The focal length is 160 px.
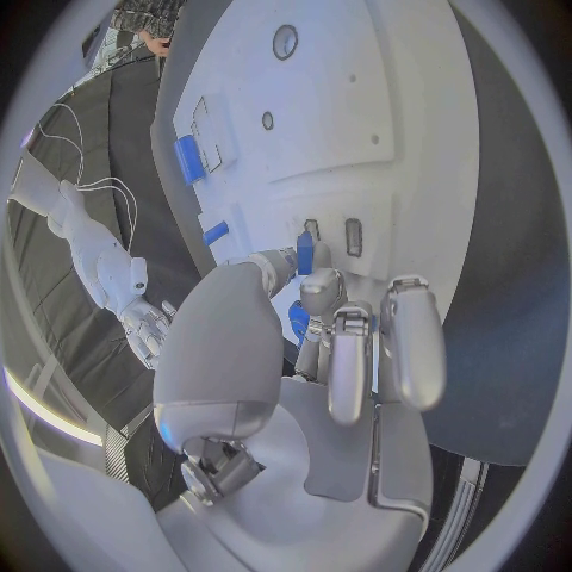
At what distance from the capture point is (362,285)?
134 mm

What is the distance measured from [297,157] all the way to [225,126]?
0.098 meters

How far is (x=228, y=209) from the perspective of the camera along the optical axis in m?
0.203

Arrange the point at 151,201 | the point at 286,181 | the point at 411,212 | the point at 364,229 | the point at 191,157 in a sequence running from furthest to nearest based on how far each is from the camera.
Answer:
the point at 151,201
the point at 191,157
the point at 286,181
the point at 364,229
the point at 411,212

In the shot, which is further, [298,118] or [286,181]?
[286,181]

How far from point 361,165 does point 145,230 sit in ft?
3.949

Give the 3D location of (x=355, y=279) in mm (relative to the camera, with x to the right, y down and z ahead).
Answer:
(59, -5, 136)

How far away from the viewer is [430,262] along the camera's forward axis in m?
0.084

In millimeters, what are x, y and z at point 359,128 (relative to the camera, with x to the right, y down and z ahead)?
(40, -73, 70)

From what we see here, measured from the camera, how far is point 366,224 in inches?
3.89

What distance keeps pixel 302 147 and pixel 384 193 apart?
63 mm

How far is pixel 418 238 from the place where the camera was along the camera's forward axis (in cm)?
8.4

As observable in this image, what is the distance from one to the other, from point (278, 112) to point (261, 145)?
32 millimetres

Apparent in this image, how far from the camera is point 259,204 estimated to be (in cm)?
17.2

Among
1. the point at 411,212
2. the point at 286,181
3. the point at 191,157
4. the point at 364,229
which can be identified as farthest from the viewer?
the point at 191,157

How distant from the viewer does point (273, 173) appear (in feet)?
0.425

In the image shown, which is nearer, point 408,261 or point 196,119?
point 408,261

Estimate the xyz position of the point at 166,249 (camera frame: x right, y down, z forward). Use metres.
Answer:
(-0.841, -0.206, 0.913)

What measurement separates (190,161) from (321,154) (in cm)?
21.2

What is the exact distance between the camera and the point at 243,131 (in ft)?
0.422

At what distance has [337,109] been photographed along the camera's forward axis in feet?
0.234

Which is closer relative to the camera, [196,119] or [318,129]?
[318,129]

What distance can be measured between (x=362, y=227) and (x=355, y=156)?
3.8cm
